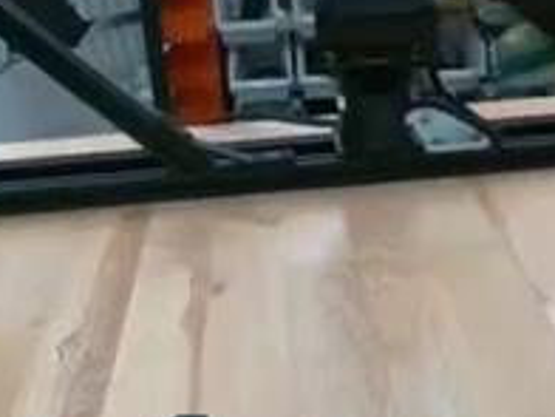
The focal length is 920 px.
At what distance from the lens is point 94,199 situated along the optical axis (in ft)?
2.259

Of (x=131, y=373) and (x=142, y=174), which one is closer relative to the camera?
(x=131, y=373)

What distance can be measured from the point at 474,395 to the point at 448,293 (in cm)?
10.3

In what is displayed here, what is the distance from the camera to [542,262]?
0.549 meters

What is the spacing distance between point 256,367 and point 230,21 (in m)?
1.987

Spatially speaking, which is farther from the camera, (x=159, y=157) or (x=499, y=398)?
(x=159, y=157)

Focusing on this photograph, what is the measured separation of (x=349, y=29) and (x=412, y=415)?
323 millimetres

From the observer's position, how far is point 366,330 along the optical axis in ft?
1.616

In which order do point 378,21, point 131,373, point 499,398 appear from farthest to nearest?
point 378,21 > point 131,373 > point 499,398

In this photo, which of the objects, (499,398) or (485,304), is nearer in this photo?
(499,398)

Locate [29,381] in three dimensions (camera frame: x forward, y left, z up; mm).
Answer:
(471, 128, -90)

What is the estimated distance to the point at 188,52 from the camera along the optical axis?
263.4cm

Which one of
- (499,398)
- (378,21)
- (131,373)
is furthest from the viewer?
(378,21)

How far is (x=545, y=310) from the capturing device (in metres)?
0.495

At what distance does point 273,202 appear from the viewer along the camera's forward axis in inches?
26.36

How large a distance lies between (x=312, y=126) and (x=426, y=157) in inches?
4.04

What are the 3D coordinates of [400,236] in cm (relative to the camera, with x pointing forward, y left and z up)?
(59.6, -8.0, -1.9)

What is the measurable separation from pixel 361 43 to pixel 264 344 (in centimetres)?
26.4

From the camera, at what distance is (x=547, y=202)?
2.064 feet

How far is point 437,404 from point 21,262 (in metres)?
0.315

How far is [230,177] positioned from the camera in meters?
0.689

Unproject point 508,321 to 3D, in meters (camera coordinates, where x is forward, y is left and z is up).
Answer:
(0.489, -0.124, -0.061)

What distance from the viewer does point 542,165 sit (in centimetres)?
68.9
